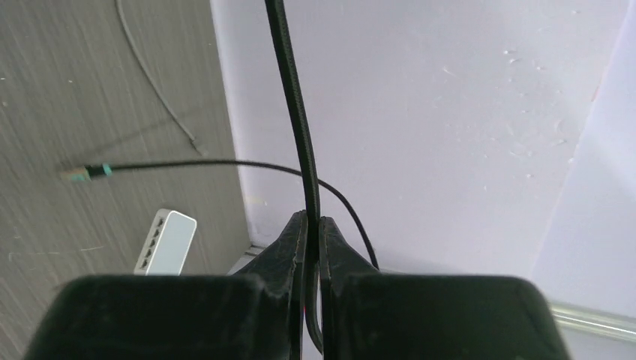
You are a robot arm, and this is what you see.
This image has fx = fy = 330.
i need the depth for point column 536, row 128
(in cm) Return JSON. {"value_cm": 48.4}
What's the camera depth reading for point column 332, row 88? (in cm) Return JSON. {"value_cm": 55.1}
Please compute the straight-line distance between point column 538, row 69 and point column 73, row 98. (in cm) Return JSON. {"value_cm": 58.3}
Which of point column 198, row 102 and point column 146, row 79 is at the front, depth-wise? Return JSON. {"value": "point column 146, row 79"}
